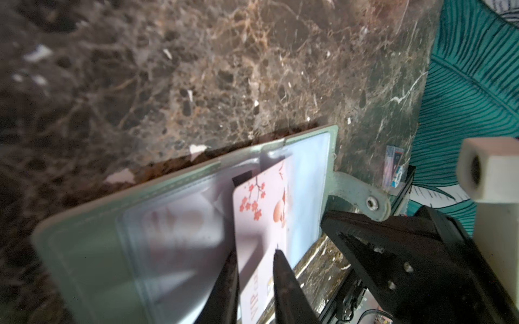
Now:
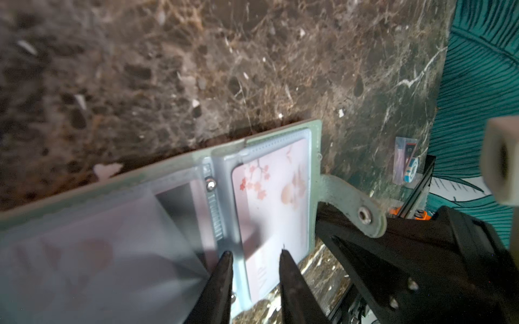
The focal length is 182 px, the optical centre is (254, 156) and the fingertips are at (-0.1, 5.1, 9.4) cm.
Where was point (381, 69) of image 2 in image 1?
[379, 86]
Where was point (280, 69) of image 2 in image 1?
[312, 81]
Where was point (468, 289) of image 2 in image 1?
[452, 266]
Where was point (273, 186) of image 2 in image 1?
[300, 178]
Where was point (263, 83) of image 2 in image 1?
[300, 91]
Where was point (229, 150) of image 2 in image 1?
[274, 146]
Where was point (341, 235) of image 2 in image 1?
[343, 229]
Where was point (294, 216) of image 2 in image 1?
[310, 206]
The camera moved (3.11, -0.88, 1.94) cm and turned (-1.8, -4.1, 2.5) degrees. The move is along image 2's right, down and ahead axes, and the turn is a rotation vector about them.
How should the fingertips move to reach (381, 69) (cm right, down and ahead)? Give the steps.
In image 1: (379, 86)
Lens distortion: small
Corrected for the turn = (379, 86) rotated by (1.8, 4.1, -2.5) degrees = (398, 69)
Disparity in x = 398 - 381 = 17 px
Pixels from centre = 398 - 254 = 144 px
Depth = (focal length * move right - pixels from centre * move ahead) / disparity = (182 * 3.11 - 144 * 1.94) / 17 = (566.02 - 279.36) / 17 = 286.66 / 17 = 16.9 cm
Right of the camera: about 11.9 cm
Down from the camera: about -7.6 cm
From the fingertips = (right, down, depth) - fingertips = (11.9, -7.6, 16.9) - (-0.1, 5.1, 9.4) = (12.0, -12.7, 7.5) cm
Between the fingers? no
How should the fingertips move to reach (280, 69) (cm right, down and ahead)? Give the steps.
In image 1: (312, 81)
Lens distortion: small
Corrected for the turn = (312, 81) rotated by (1.8, 4.1, -2.5) degrees = (324, 69)
Disparity in x = 324 - 280 = 44 px
Pixels from centre = 324 - 254 = 70 px
Depth = (focal length * move right - pixels from centre * move ahead) / disparity = (182 * 3.11 - 70 * 1.94) / 44 = (566.02 - 135.8) / 44 = 430.22 / 44 = 9.8 cm
Right of the camera: about 1.4 cm
Down from the camera: about -4.3 cm
From the fingertips = (right, down, depth) - fingertips = (1.4, -4.3, 9.8) - (-0.1, 5.1, 9.4) = (1.5, -9.4, 0.4) cm
Between the fingers? no
